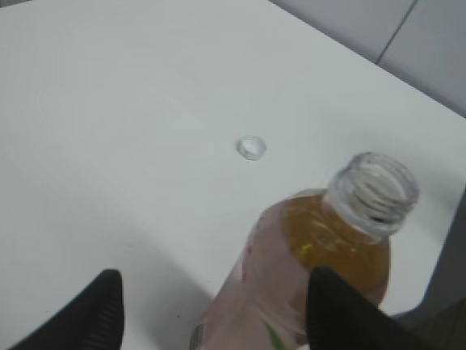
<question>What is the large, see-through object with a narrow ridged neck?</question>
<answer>It is a clear plastic bottle.</answer>
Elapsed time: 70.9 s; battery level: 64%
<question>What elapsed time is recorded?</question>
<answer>70.9 s</answer>
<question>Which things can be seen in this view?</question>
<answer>A bottle, a small pale ring-like object, a white surface and dark gripper fingers.</answer>
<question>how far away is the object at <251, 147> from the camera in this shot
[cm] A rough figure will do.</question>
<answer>About 46 cm.</answer>
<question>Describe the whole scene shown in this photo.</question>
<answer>A clear plastic bottle with brownish contents is in the lower right, close to the camera, above a white surface. A small, pale ring-like object lies on the surface beyond it. Dark, blurry gripper fingers show along the bottom edge, and there is a darker area beyond the white surface at the right.</answer>
